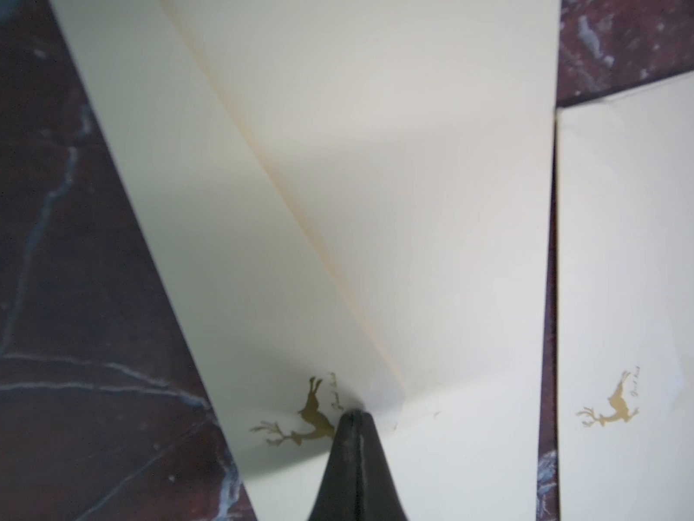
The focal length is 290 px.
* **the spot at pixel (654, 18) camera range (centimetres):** 7.7
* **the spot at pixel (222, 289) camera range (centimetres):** 7.8
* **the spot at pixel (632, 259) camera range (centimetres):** 9.8
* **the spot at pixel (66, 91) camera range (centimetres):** 6.2
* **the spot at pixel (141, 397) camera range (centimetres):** 8.3
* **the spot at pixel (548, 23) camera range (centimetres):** 7.3
